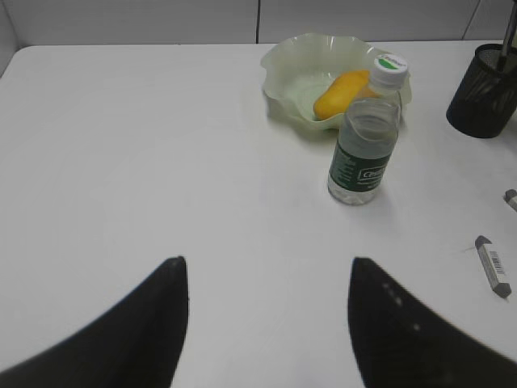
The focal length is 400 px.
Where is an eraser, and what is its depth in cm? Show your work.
Location: (492, 265)
Edges: (480, 235), (505, 298)
Span in the image = √((505 − 480)² + (298 − 235)²) = 68 px
Real span ≈ 6.6 cm
Depth = focal length × real span / span in the image = 400 × 6.6 / 68 = 38.8 cm
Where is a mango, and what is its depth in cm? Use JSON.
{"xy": [339, 90], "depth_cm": 52.9}
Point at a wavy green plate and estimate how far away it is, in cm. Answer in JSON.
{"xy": [288, 63], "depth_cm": 60.4}
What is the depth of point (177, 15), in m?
0.650
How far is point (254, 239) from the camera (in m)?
0.418
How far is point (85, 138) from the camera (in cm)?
51.0
